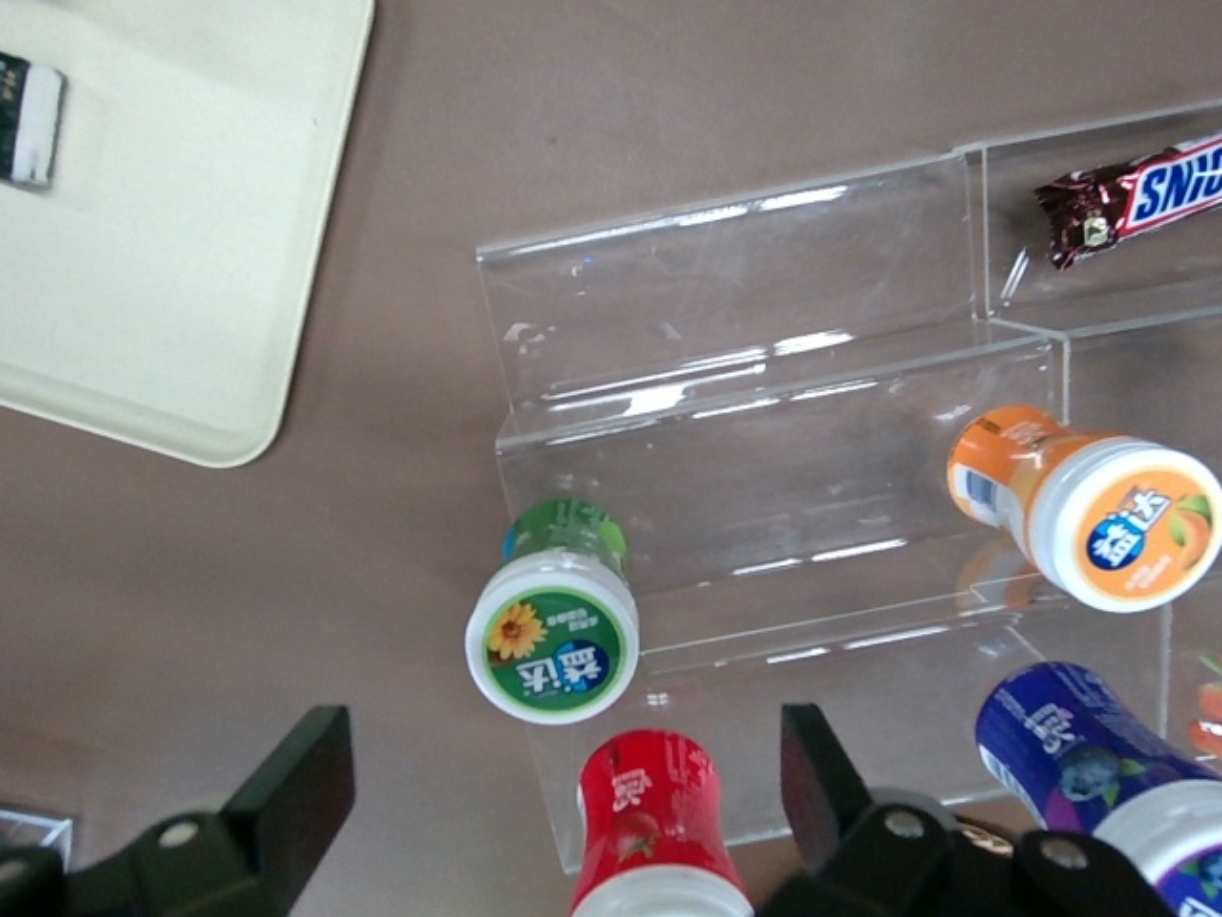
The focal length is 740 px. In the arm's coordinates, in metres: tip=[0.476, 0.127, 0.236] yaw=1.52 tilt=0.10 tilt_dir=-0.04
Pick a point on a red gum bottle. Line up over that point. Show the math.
Red gum bottle: pixel (653, 822)
Going straight down, the gripper lands at: (589, 571)
Gap right in the picture ≈ 0.019 m
Gap up in the picture ≈ -0.069 m
Picture right, in the arm's axes = (cos(yaw), sin(yaw)) = (cos(1.52), sin(1.52)) = (0.051, 0.999)
Picture up, in the arm's axes = (-sin(yaw), cos(yaw)) = (-0.999, 0.051)
Move = gap right × picture right + gap up × picture up = 0.019 × (0.051, 0.999) + (-0.069) × (-0.999, 0.051) = (0.070, 0.015) m
Goal = tip + move = (0.476, 0.127) + (0.070, 0.015) = (0.546, 0.142) m
Distance to move = √(0.070² + 0.015²) = 0.072 m
Lined up already (within 0.02 m)? 0.072 ≥ 0.02, so no
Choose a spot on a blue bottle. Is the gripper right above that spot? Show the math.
Blue bottle: pixel (1108, 784)
Going straight down, the gripper lands at: (589, 571)
Gap right in the picture ≈ 0.146 m
Gap up in the picture ≈ -0.053 m
Picture right, in the arm's axes = (cos(yaw), sin(yaw)) = (cos(1.52), sin(1.52)) = (0.051, 0.999)
Picture up, in the arm's axes = (-sin(yaw), cos(yaw)) = (-0.999, 0.051)
Move = gap right × picture right + gap up × picture up = 0.146 × (0.051, 0.999) + (-0.053) × (-0.999, 0.051) = (0.060, 0.143) m
Goal = tip + move = (0.476, 0.127) + (0.060, 0.143) = (0.536, 0.270) m
Distance to move = √(0.060² + 0.143²) = 0.155 m
Lined up (within 0.02 m)? 0.155 ≥ 0.02, so no
